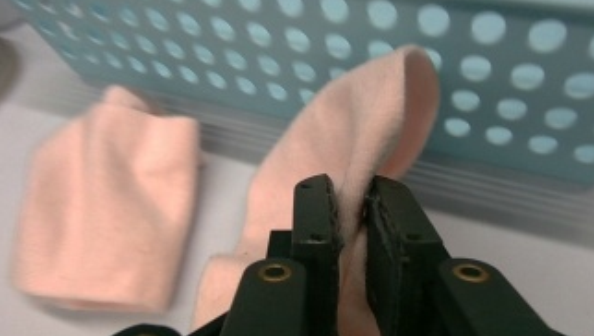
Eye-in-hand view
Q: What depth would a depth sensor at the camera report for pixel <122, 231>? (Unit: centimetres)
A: around 15.8 centimetres
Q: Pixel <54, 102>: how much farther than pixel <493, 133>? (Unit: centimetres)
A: around 8.1 centimetres
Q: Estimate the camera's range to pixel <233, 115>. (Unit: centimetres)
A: around 19.8 centimetres
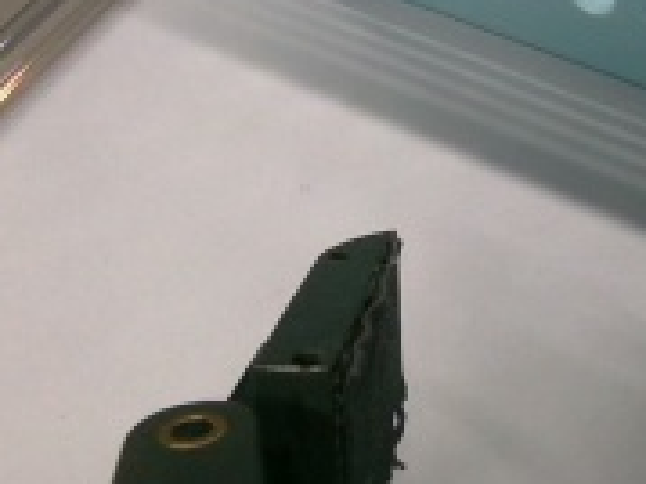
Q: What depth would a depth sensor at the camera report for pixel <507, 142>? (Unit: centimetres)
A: around 14.1 centimetres
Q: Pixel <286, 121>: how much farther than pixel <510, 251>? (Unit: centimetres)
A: around 2.9 centimetres
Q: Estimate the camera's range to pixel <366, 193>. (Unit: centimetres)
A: around 14.5 centimetres
